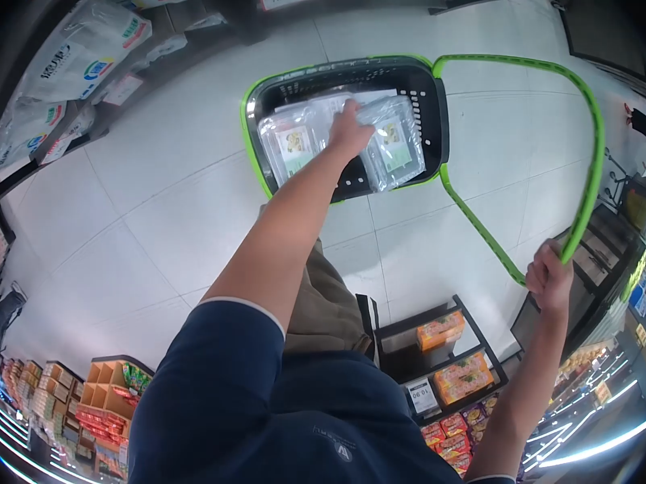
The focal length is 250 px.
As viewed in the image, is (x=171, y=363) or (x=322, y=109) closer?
(x=171, y=363)

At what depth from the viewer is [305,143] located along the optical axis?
527 mm

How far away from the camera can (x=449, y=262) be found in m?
1.640

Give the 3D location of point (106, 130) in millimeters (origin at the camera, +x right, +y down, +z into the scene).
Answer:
(-1004, -530, 723)

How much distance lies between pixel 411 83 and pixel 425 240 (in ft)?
3.372

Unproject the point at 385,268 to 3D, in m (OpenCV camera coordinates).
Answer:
(0.381, 0.159, 1.470)

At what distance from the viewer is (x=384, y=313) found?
66.50 inches

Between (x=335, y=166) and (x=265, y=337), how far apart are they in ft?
0.877

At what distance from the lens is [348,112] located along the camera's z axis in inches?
16.62

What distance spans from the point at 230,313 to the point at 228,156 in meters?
0.919

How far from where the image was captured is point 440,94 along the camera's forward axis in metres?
0.508

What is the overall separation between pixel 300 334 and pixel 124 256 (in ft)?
4.598

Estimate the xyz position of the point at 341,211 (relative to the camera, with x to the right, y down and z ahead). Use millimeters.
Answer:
(88, -148, 1184)

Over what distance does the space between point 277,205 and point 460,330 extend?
1915mm

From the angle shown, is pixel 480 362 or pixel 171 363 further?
pixel 480 362

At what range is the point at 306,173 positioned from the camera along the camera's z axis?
328 millimetres

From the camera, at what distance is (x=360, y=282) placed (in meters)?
1.465

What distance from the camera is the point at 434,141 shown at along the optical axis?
0.617 meters

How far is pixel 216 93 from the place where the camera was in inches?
29.68

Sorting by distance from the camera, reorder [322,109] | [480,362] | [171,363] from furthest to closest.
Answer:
[480,362], [322,109], [171,363]

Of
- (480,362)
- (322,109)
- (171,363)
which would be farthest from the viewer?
(480,362)

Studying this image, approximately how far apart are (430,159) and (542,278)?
0.503 meters
